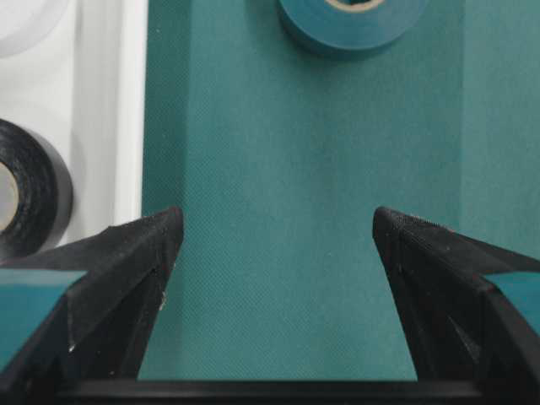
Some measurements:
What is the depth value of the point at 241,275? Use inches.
Roughly 9.7in
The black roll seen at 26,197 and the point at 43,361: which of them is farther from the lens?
The black roll seen at 26,197
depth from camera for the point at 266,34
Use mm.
Roughly 252mm
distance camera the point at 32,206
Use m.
Roughly 0.226m
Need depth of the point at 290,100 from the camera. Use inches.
Roughly 9.9in
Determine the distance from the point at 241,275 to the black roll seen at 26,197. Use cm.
Roughly 9.9cm
